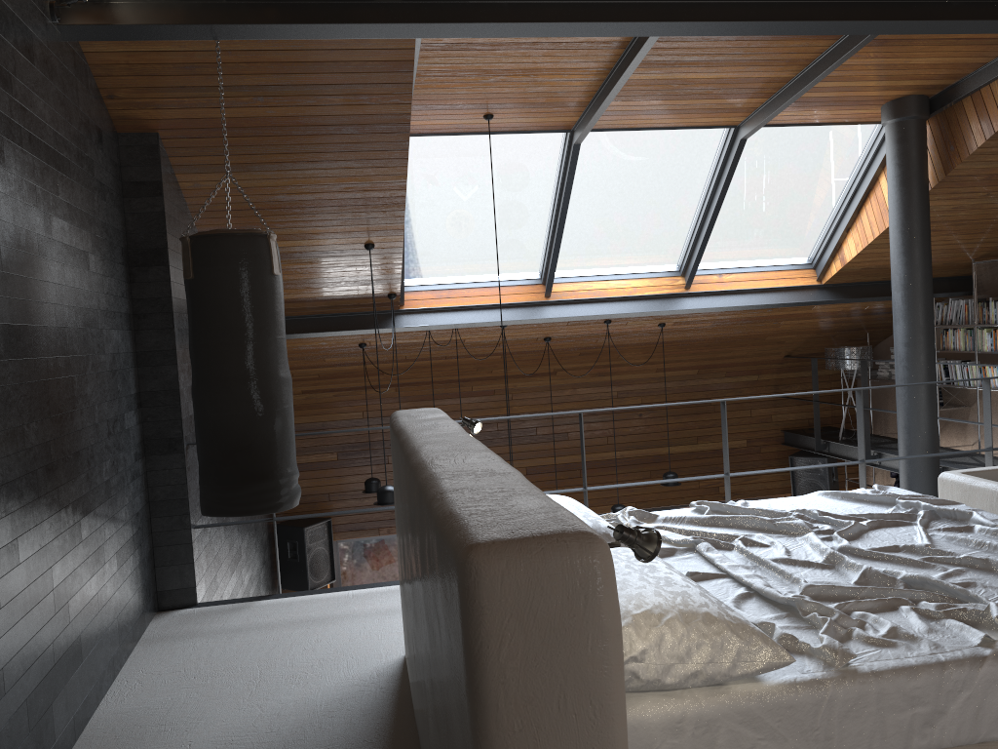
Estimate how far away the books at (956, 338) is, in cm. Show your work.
Edges: (939, 339), (973, 339)
True size ~ 33.4 cm
Size in pixels = 973 - 939 = 34 px
Focal length ~ 860 px
Distance from the camera = focal length * true size / size in pixels = 860 * 33.4 / 34 = 844.8 cm
